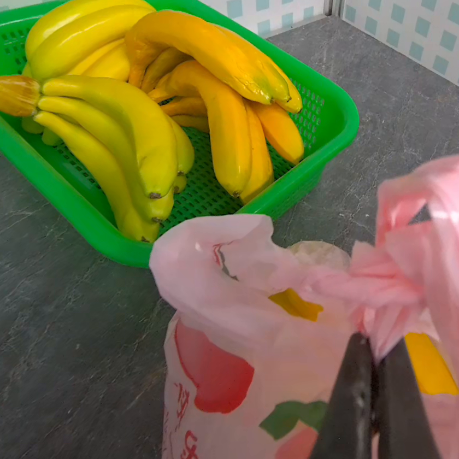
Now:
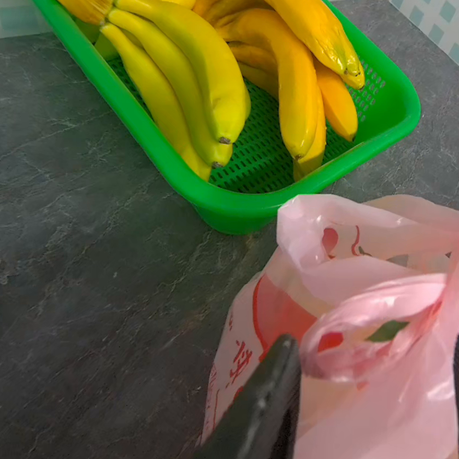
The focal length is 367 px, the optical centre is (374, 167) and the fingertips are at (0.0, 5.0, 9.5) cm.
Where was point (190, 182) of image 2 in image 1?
[115, 245]
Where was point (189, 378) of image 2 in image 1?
[156, 432]
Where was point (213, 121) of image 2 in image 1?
[142, 179]
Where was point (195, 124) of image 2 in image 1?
[134, 186]
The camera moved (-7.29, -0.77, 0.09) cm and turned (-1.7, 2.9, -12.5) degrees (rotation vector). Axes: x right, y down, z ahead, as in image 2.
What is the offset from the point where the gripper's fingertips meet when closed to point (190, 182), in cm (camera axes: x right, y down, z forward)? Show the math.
Same point in image 1: (115, 245)
Lens distortion: small
With the camera's turn undone = (115, 245) rotated by (1.7, -2.9, 12.5) degrees = (77, 175)
Disparity in x = 77 - 190 = -113 px
Pixels from centre = 77 - 374 = -297 px
Depth = (focal length * move right - pixels from centre * move ahead) / disparity = (367 * (-7.29) - (-297) * 0.09) / (-113) = (-2675.43 - (-26.73)) / (-113) = -2648.7 / (-113) = 23.4 cm
Right of the camera = (x - centre x) * depth / focal length = (190 - 374) * 23.4 / 367 = -11.7 cm
Down from the camera = (y - centre y) * depth / focal length = (182 - 167) * 23.4 / 367 = 1.0 cm
Offset = (right, down, depth) - fingertips = (-11.7, 1.0, 23.4) - (0.0, 5.0, 9.5) = (-11.7, -4.0, 13.9) cm
Would the fingertips close on that exact spot? no
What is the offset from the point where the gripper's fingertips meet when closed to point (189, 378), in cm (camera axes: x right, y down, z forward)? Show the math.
Same point in image 1: (156, 432)
Lens distortion: small
With the camera's turn undone = (156, 432) rotated by (1.7, -2.9, 12.5) degrees = (82, 369)
Disparity in x = 82 - 189 = -107 px
Pixels from centre = 82 - 374 = -292 px
Depth = (focal length * move right - pixels from centre * move ahead) / disparity = (367 * (-7.29) - (-292) * 0.09) / (-107) = (-2675.43 - (-26.28)) / (-107) = -2649.15 / (-107) = 24.8 cm
Right of the camera ~ -12.5 cm
Down from the camera ~ 13.4 cm
Offset = (right, down, depth) - fingertips = (-12.5, 13.4, 24.8) - (0.0, 5.0, 9.5) = (-12.5, 8.4, 15.3) cm
Would the fingertips close on that exact spot? no
